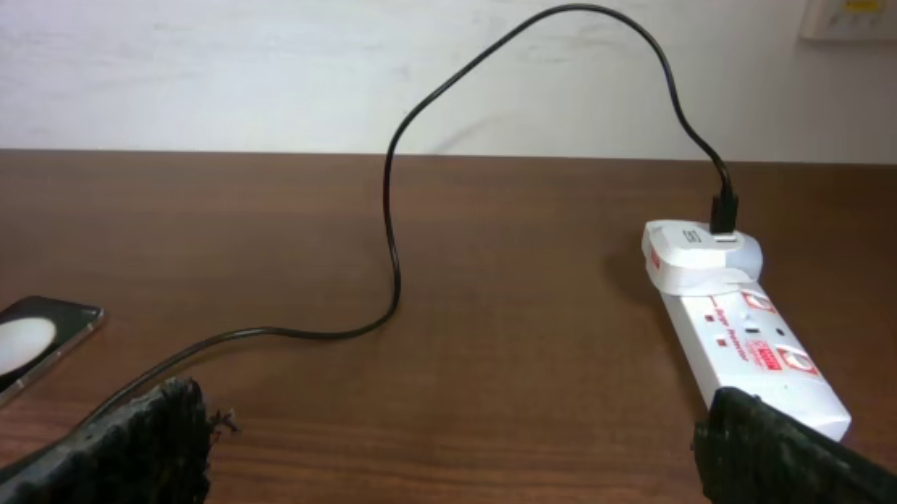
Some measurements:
Estimate how far the phone at (8, 349) sits to the left or right of the gripper tips. Measure in meters. Round it. Use a full sentence. -> The lateral move that lines the hand up with the phone at (8, 349) is 0.30 metres left.
tcp to the phone at (8, 349) along the approach axis, how far
Measure in meters. Round it. Use a full sentence. -> Looking down the gripper's axis, the fingertips are behind the phone at (8, 349) by 0.20 metres.
